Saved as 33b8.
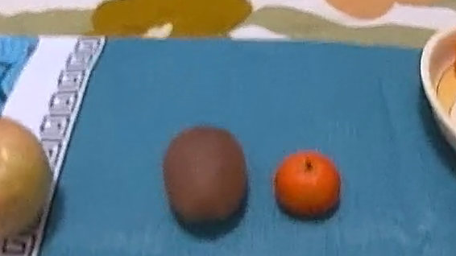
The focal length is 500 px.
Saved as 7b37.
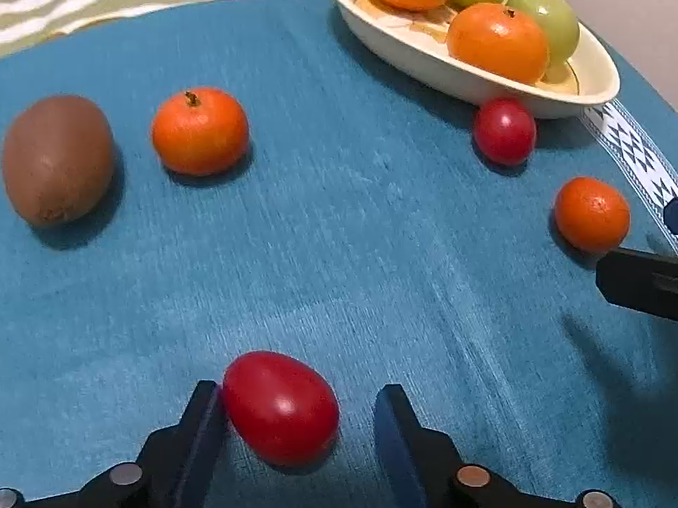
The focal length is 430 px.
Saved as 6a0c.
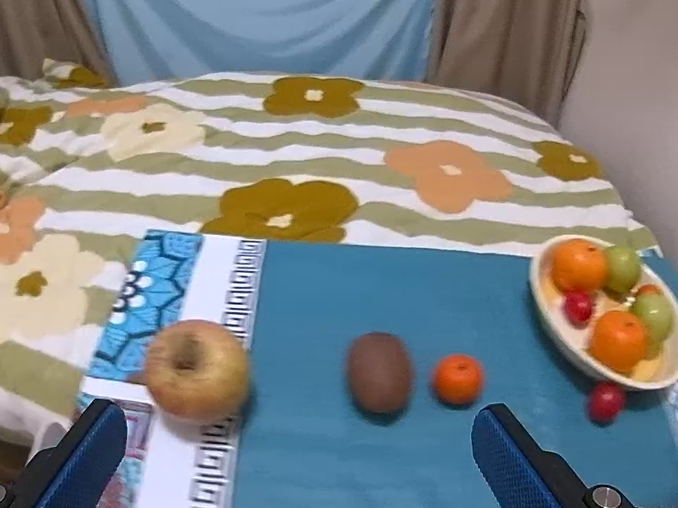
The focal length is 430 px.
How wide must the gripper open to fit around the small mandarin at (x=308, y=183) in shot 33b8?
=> Approx. 3.9 cm
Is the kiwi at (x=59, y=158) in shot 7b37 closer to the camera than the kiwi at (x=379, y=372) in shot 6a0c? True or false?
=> True
